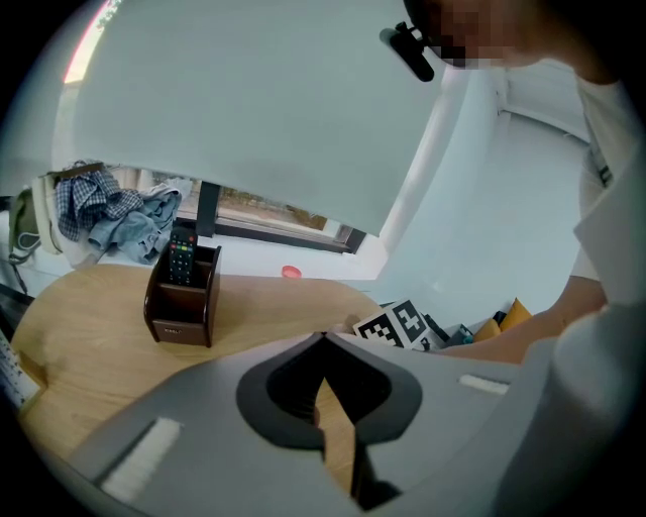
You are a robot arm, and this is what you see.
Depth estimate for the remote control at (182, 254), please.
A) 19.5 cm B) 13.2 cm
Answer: A
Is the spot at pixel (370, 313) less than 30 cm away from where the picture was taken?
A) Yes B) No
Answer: B
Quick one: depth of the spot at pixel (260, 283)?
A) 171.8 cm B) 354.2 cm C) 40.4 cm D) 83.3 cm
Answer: C
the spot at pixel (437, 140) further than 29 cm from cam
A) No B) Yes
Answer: B
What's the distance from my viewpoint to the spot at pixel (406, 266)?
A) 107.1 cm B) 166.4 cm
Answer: A
